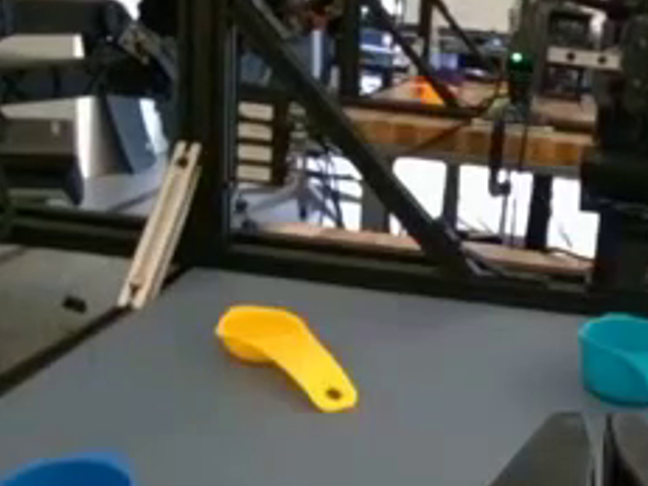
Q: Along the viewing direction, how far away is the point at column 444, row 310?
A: 75 centimetres
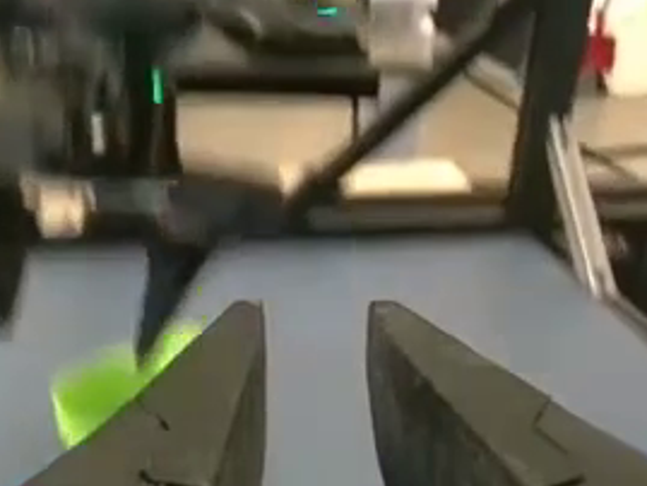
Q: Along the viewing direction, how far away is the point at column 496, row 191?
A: 76 centimetres
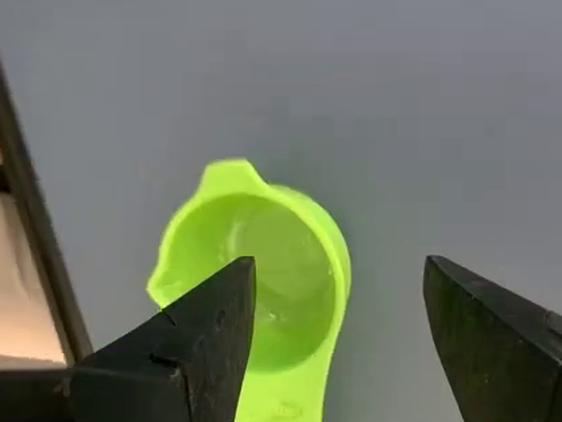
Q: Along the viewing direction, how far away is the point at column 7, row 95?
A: 21 centimetres
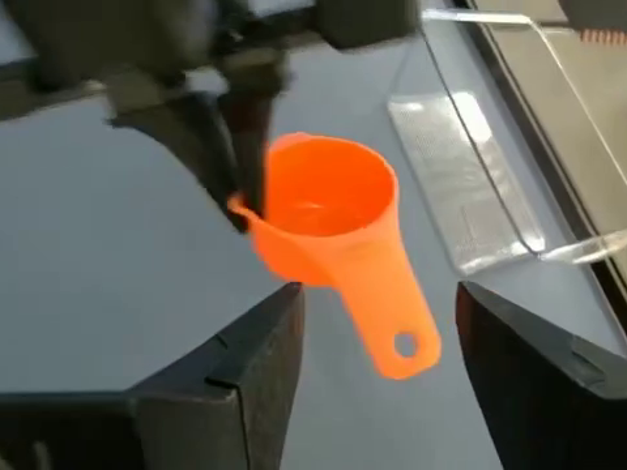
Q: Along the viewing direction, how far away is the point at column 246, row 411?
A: 6 centimetres
